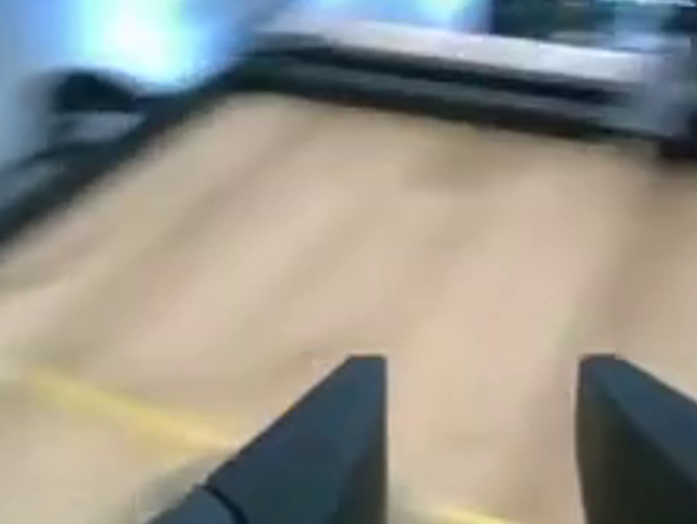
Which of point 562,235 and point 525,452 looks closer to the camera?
point 525,452

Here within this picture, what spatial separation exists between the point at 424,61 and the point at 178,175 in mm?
247

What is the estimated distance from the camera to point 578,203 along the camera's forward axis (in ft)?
2.10

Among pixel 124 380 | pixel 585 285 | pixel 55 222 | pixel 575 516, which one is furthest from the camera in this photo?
pixel 55 222

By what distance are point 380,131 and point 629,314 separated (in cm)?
27.6

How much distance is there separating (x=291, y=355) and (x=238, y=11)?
362.2cm

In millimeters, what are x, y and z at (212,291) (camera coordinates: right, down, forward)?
(-73, 16, 561)

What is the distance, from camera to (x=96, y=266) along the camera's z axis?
0.59 m

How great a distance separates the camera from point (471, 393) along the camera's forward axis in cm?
48.1

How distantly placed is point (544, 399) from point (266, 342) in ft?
0.46

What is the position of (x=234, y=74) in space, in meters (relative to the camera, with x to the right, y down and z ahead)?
(-0.089, -0.149, 0.809)

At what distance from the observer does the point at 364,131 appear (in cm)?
74.6

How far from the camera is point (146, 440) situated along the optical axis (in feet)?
1.50

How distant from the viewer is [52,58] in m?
3.56

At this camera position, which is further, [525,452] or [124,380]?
[124,380]

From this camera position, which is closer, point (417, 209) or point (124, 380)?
point (124, 380)

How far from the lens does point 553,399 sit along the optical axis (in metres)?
0.47

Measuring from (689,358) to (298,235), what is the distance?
9.40 inches

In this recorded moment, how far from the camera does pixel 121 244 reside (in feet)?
2.00

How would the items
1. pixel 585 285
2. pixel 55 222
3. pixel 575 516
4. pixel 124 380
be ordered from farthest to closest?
pixel 55 222 → pixel 585 285 → pixel 124 380 → pixel 575 516

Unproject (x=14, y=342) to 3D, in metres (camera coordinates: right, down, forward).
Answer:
(-0.168, 0.040, 0.524)

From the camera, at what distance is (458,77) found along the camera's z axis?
31.42 inches

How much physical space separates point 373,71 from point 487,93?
0.10 meters
